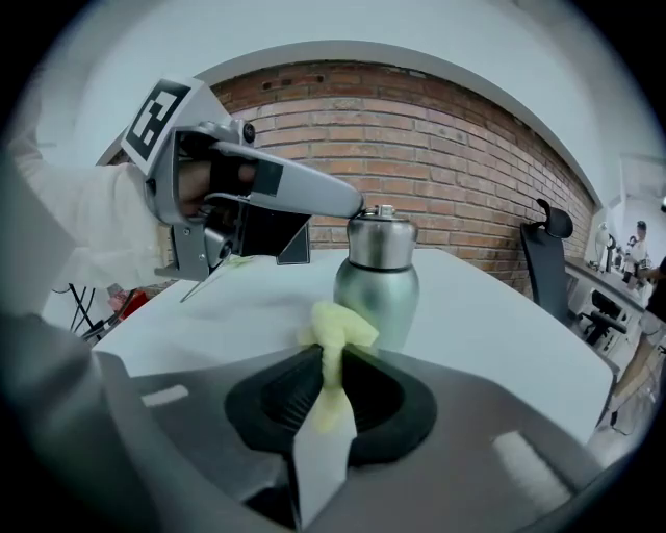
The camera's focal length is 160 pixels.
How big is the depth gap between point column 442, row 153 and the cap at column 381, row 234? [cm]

Roughly 34.2 cm.

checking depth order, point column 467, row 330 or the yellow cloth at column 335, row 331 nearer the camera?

The yellow cloth at column 335, row 331.

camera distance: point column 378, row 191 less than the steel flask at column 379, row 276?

No.

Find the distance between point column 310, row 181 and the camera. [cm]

Roughly 8.9 cm.

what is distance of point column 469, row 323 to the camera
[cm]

Roughly 17.8 cm.

